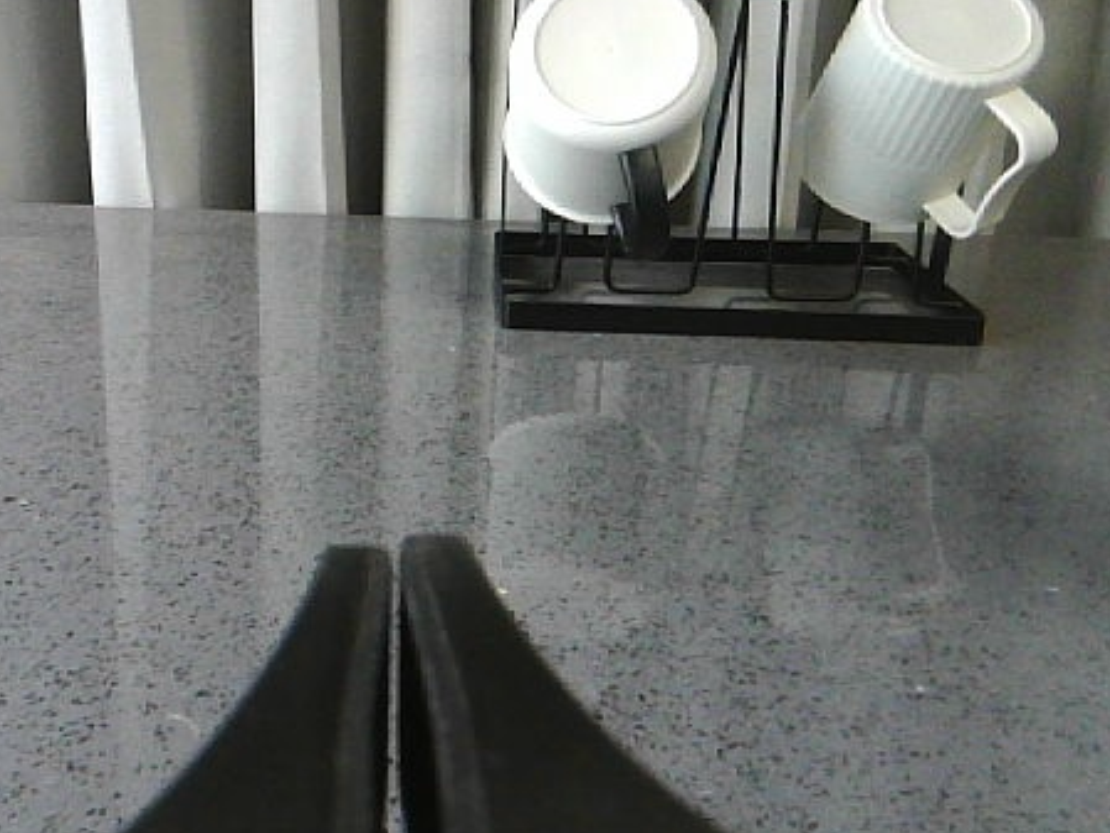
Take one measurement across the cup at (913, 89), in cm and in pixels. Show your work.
True size ≈ 9.4 cm
Edge pixels: (836, 51), (1046, 156)
Size in the image = sqrt((1046 - 836)^2 + (156 - 51)^2) = 235 px
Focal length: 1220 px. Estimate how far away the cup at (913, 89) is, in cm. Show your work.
Distance = focal length * true size / size in the image = 1220 * 9.4 / 235 = 48.8 cm
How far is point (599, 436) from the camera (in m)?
0.46
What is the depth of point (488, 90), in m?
0.74
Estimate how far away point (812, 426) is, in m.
0.47
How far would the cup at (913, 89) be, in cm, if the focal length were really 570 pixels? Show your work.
Distance = focal length * true size / size in the image = 570 * 9.4 / 235 = 22.8 cm
